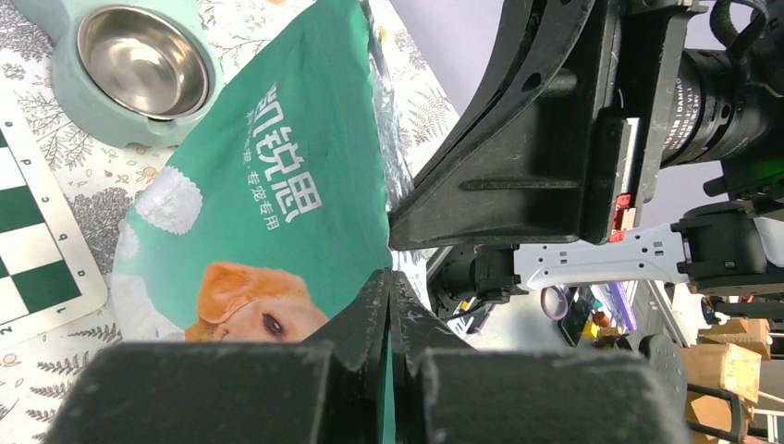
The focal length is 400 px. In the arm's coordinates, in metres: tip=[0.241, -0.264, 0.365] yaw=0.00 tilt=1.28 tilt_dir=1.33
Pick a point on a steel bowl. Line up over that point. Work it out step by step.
Steel bowl: at (142, 62)
Going straight down, the gripper lands at: (178, 328)
Error right in the image ~ -0.084 m
Error up in the image ~ 0.272 m
Image right, in the arm's axes = (cos(yaw), sin(yaw)) = (cos(0.00), sin(0.00)) = (1.000, 0.000)
Image up, in the arm's axes = (-sin(yaw), cos(yaw)) = (0.000, 1.000)
Move = error right * image right + error up * image up = -0.084 * (1.000, 0.000) + 0.272 * (0.000, 1.000) = (-0.084, 0.272) m
New position = tip + move = (0.241, -0.264) + (-0.084, 0.272) = (0.157, 0.008) m
Distance to move = sqrt((-0.084)**2 + 0.272**2) = 0.285 m
Already lined up (within 0.02 m)? 0.285 >= 0.02, so no
